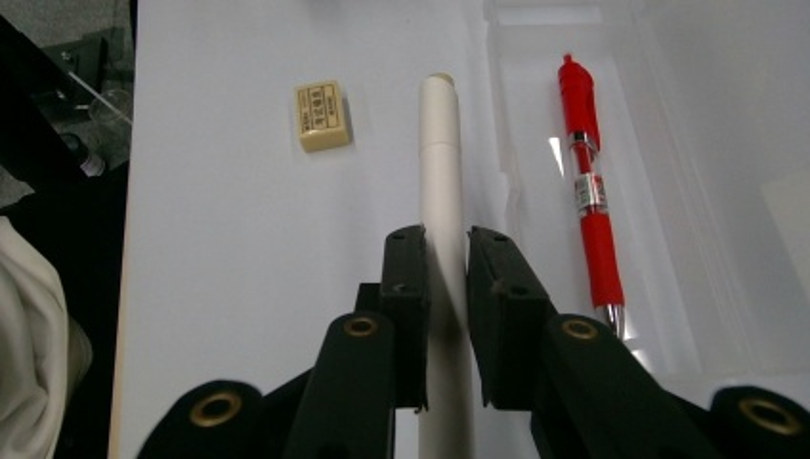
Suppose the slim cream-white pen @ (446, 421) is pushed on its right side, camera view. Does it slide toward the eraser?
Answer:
Yes.
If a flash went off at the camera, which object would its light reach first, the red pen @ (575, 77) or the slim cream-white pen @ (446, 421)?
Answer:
The slim cream-white pen.
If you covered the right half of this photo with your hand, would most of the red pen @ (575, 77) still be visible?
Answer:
No.
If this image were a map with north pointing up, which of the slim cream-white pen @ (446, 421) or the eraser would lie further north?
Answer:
The eraser.
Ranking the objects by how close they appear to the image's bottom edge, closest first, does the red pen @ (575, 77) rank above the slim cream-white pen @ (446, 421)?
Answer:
No.
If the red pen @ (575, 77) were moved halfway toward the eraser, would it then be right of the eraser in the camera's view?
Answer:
Yes.
